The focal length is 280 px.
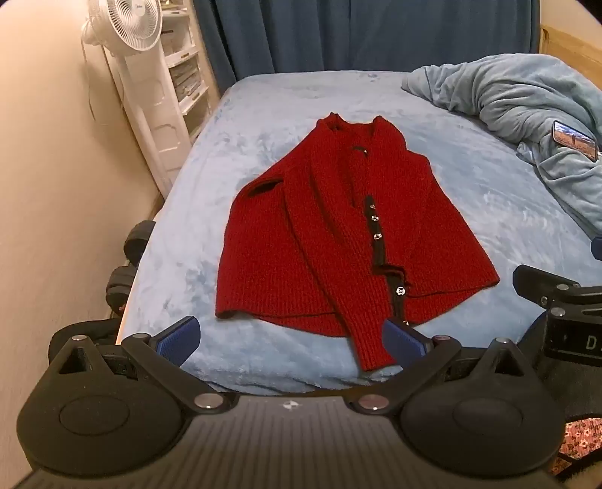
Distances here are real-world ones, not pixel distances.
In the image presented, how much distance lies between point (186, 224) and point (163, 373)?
0.499 metres

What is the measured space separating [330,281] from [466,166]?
519 millimetres

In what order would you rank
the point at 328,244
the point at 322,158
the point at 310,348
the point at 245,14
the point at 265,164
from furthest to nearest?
1. the point at 245,14
2. the point at 265,164
3. the point at 322,158
4. the point at 328,244
5. the point at 310,348

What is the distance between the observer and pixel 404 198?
0.472 m

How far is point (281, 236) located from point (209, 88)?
1331 mm

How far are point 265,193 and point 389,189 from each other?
240 mm

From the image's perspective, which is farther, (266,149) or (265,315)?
(266,149)

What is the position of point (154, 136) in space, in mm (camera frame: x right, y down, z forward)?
(-619, -517, 1067)

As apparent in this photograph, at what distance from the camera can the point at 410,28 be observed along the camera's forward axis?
1035 millimetres

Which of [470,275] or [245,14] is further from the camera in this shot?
[245,14]

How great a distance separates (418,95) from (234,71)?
0.971 meters

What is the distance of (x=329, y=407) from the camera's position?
0.189 feet

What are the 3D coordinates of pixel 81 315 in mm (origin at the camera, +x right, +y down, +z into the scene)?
(-686, 205, 703)

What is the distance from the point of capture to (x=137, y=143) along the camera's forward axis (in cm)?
109.1

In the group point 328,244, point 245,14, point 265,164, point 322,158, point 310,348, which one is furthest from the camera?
point 245,14

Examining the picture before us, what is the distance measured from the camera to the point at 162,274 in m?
0.442

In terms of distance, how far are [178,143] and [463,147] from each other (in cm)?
111.8

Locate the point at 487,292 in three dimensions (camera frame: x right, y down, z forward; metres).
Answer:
(0.307, 0.063, 0.359)

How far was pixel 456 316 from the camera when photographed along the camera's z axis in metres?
0.350

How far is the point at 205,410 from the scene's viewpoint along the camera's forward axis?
55mm

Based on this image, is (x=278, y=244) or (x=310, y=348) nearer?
(x=310, y=348)

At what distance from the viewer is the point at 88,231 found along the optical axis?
2.554ft

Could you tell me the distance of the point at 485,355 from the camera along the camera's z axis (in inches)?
2.79
